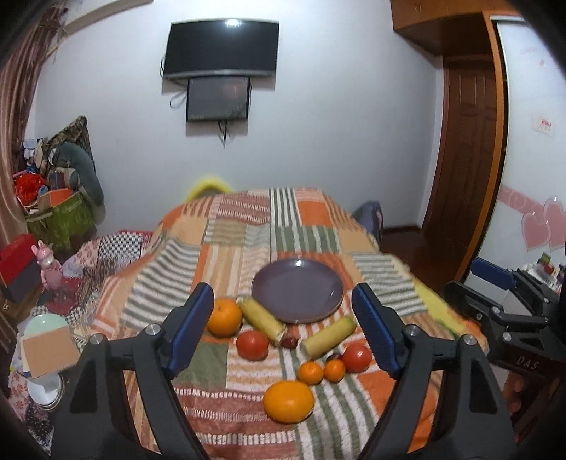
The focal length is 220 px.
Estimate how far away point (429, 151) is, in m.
1.766
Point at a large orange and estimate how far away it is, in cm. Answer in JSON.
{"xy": [225, 321], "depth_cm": 32.5}
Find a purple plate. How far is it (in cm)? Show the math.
Pixel: (301, 291)
Edge pixels: (251, 290), (342, 290)
Size in the image = 342 − 251 = 91 px
Real size ≈ 18.8 cm
Depth = focal length × real size / size in the image = 220 × 18.8 / 91 = 45.5 cm
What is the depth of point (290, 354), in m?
0.303
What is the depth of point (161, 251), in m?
0.464
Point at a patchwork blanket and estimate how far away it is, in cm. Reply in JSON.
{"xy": [217, 240], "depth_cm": 58.9}
